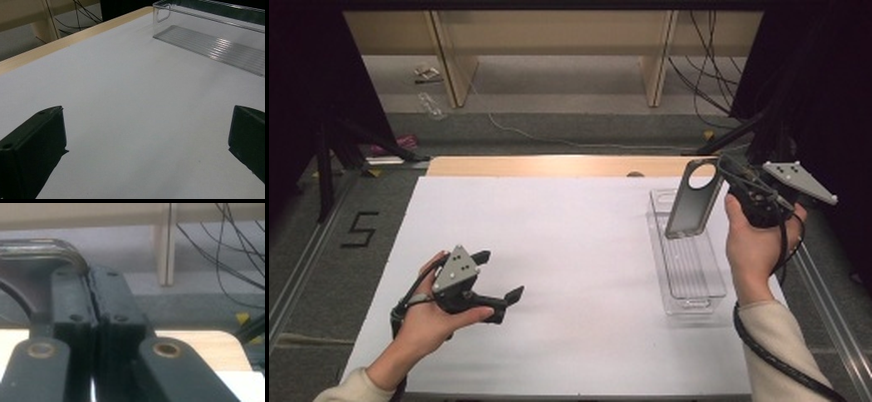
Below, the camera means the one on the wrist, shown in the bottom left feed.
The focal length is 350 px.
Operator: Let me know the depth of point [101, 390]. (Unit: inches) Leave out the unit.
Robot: 3.3
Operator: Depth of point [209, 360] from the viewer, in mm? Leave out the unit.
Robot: 454
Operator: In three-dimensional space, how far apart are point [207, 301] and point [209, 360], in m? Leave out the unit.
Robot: 1.280
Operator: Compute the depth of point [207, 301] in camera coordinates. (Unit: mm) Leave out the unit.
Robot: 1709
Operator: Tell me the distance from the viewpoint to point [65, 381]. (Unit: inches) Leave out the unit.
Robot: 2.5
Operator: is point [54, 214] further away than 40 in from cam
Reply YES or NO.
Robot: YES
